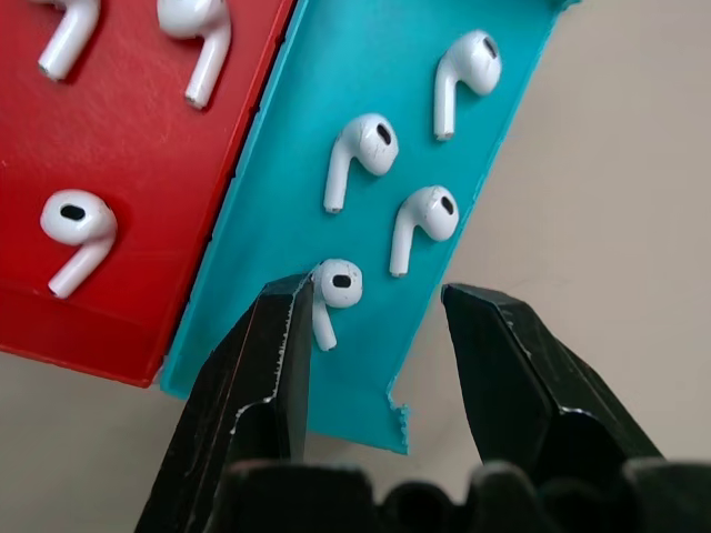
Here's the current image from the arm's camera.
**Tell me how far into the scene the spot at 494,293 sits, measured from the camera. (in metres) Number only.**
0.090

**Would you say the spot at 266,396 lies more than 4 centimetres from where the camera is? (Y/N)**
Y

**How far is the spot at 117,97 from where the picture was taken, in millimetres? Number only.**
117

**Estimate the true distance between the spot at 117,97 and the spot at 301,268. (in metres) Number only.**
0.069

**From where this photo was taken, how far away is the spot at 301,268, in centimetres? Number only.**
13.6

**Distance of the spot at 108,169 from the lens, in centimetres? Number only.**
12.0

